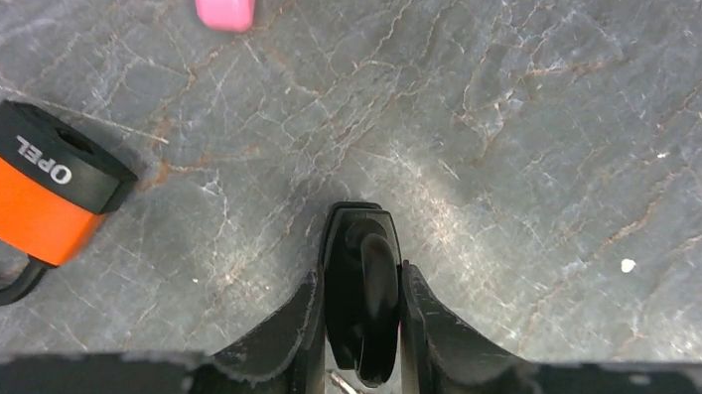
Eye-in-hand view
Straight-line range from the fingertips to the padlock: 11.5 cm.
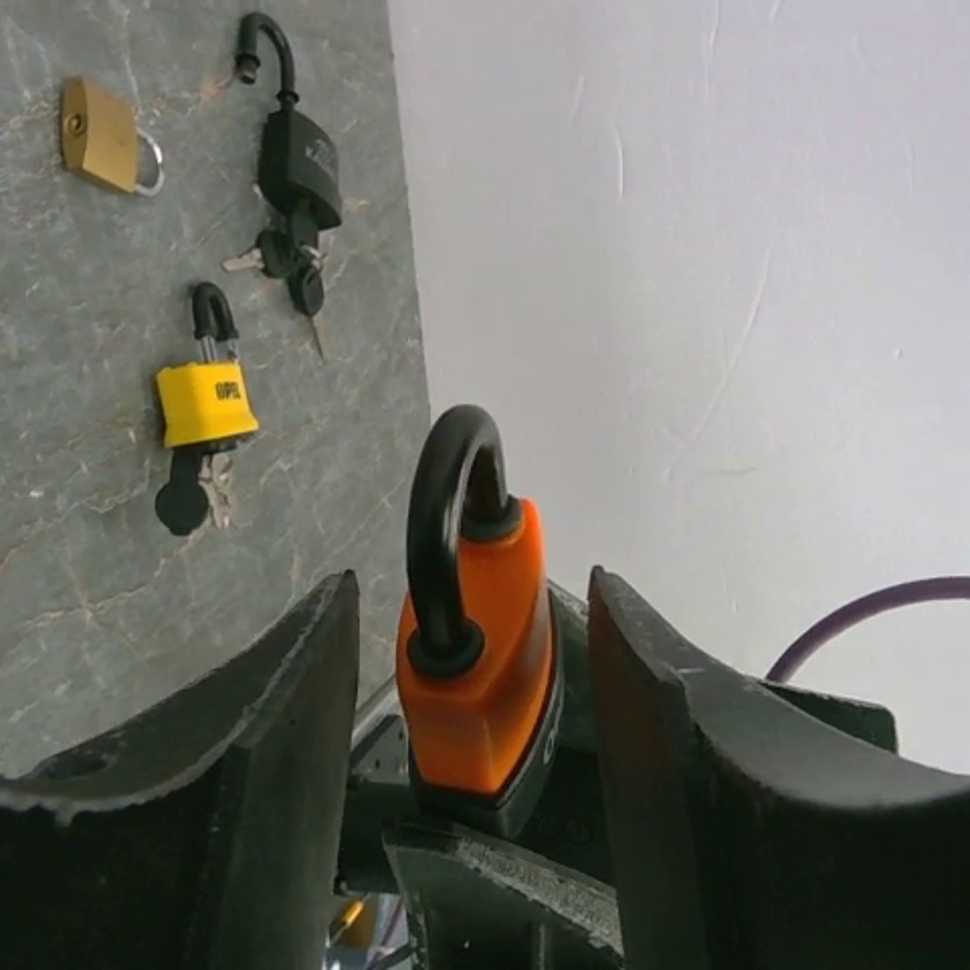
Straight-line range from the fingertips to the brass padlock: 29.8 cm.
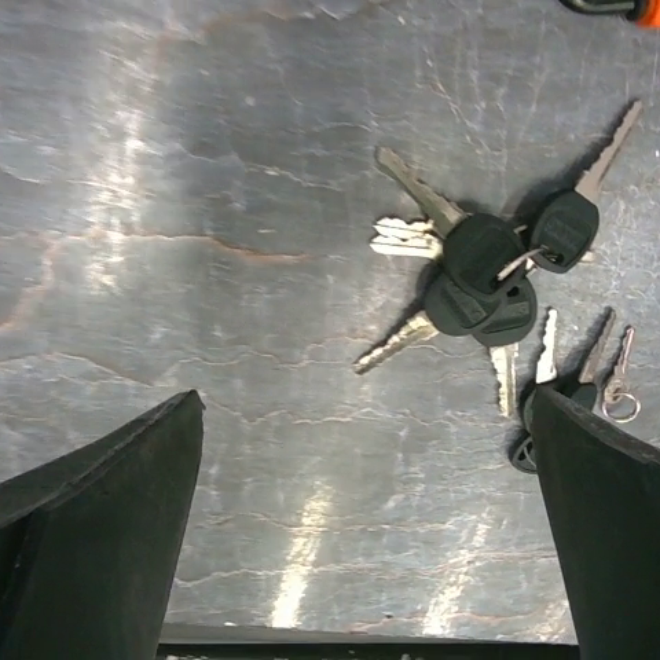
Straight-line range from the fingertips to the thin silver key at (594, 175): 12.2 cm.
